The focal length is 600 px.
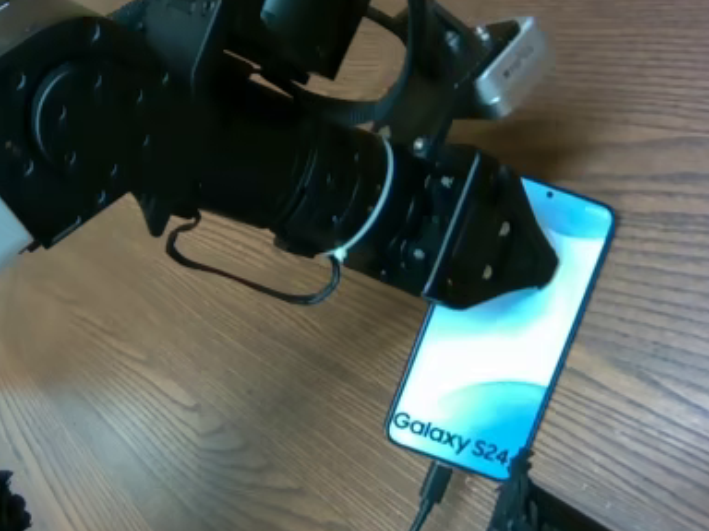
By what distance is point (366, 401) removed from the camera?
0.406 meters

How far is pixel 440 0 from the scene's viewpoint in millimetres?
456

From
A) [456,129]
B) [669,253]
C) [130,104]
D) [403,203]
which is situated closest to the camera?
[130,104]

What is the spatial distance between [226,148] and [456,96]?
4.24 inches

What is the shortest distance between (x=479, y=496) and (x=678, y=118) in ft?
0.747

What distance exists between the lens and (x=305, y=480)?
0.419 meters

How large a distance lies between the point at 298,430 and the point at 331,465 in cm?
3.8

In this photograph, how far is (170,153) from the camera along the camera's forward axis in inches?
7.66

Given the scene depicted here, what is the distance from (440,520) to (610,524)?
91 millimetres

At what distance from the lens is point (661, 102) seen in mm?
350

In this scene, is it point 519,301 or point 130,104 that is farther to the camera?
point 519,301

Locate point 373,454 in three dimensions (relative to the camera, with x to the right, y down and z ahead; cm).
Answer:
(1.1, 12.3, 39.3)

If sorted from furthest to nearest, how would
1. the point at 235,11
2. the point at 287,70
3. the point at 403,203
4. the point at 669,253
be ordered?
the point at 669,253, the point at 403,203, the point at 287,70, the point at 235,11

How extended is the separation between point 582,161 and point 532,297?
8.5 cm

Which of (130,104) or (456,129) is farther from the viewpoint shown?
(456,129)

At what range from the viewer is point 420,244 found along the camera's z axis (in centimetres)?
26.8

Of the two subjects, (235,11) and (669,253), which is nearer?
(235,11)

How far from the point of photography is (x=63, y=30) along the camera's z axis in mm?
163

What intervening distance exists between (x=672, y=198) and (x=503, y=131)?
10.7cm

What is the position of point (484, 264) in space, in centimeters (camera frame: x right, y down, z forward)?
(5.7, 0.0, 28.3)

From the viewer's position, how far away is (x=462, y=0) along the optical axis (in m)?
0.445

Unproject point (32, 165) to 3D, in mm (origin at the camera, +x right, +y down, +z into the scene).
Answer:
(-98, -31, 169)

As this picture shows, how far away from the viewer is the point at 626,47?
36.8 centimetres
